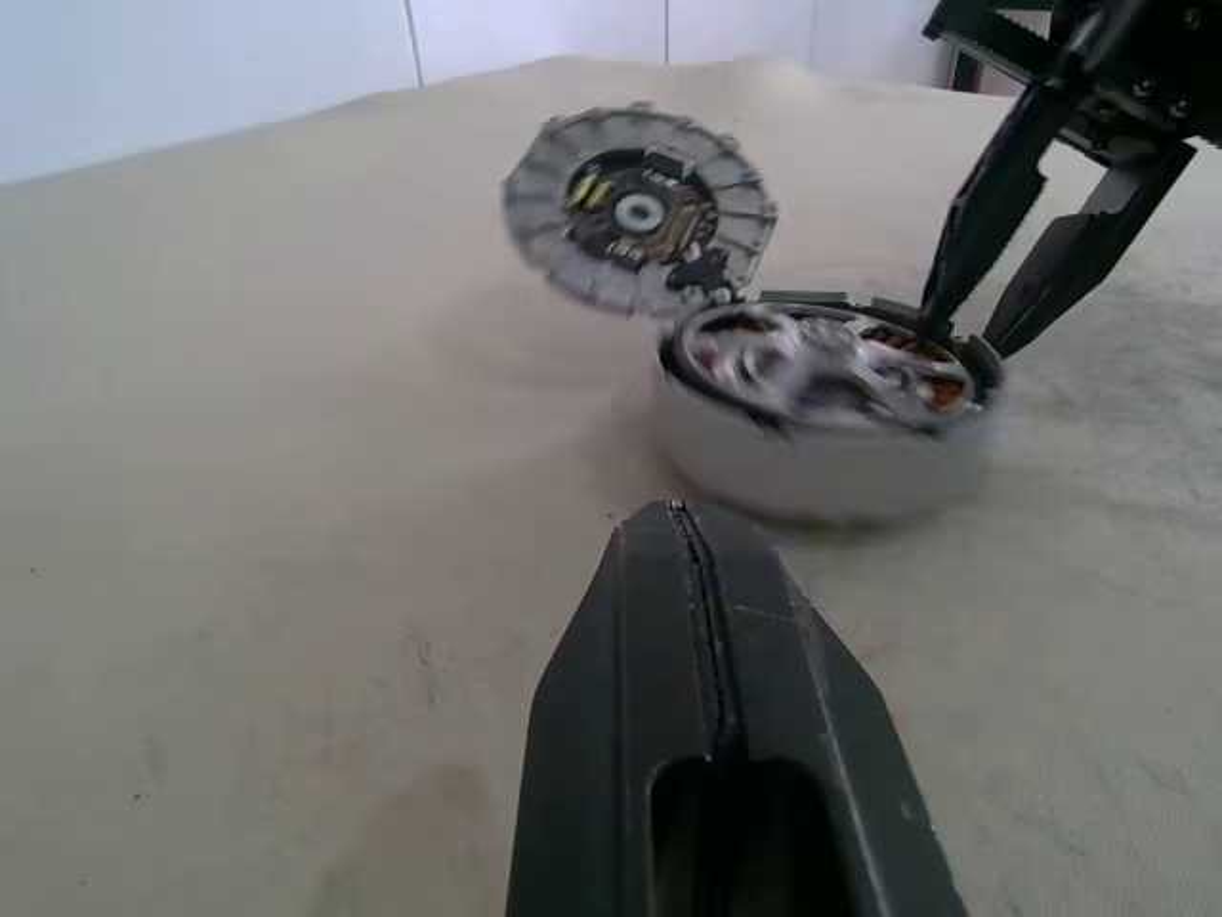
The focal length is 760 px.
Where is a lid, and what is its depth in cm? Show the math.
Position in the image: (642, 214)
Edge pixels: (522, 161), (757, 262)
Apparent span = √((757 − 522)² + (262 − 161)²) = 256 px
Actual span ≈ 7.5 cm
Distance from the camera = focal length × actual span / apparent span = 760 × 7.5 / 256 = 22.3 cm
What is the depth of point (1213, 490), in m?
0.197
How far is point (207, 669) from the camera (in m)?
0.157
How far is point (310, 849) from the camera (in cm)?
12.6
